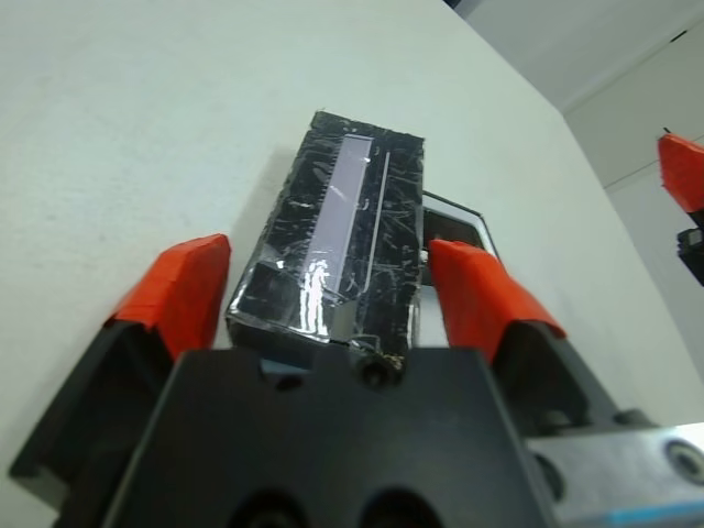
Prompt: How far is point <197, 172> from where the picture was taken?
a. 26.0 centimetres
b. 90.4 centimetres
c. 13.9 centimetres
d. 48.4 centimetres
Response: c. 13.9 centimetres

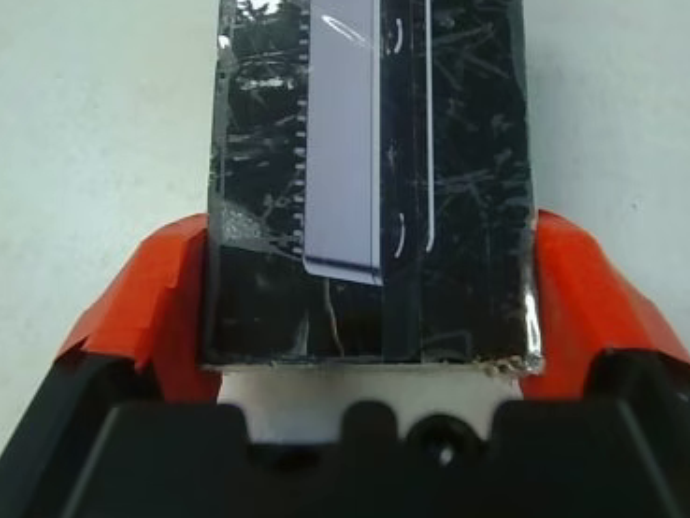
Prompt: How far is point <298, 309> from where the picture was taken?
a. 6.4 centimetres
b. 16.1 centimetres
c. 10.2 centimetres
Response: c. 10.2 centimetres

